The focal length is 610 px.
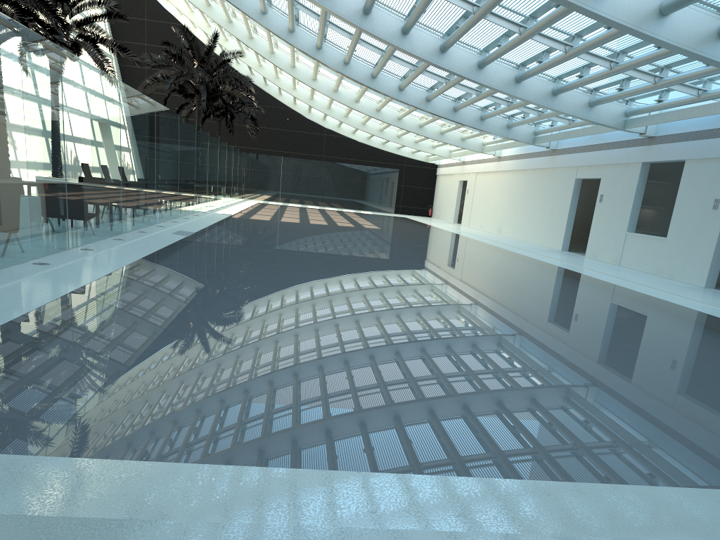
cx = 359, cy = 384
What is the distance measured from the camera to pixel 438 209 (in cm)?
3789

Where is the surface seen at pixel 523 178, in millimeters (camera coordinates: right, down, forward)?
(6367, -7989, 23875)

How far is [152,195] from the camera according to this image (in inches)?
544

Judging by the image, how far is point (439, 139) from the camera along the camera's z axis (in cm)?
2614

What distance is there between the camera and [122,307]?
19.2 feet

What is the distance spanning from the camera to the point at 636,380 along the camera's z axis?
515 centimetres

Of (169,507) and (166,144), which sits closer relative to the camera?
(169,507)

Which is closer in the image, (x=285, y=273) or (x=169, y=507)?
(x=169, y=507)

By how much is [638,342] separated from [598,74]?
26.9ft

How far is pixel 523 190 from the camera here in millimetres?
23794

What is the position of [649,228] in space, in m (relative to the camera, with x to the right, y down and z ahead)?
(8.36, -4.48, 17.71)

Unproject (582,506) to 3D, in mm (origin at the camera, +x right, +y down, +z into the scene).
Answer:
(1020, 561, 2809)

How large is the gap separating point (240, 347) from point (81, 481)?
7.99 ft

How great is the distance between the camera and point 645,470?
10.9ft

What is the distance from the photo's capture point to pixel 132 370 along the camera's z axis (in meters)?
4.08

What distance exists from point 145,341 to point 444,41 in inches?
489

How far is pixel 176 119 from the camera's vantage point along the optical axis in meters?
15.8

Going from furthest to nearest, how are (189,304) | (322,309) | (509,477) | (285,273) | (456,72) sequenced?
(456,72) > (285,273) > (322,309) > (189,304) > (509,477)

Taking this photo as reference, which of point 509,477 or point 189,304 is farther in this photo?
point 189,304

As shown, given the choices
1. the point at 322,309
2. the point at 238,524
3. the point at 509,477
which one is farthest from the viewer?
the point at 322,309

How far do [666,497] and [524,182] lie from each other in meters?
22.9

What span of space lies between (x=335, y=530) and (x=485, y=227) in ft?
90.8

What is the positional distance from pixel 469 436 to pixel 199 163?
1890 centimetres
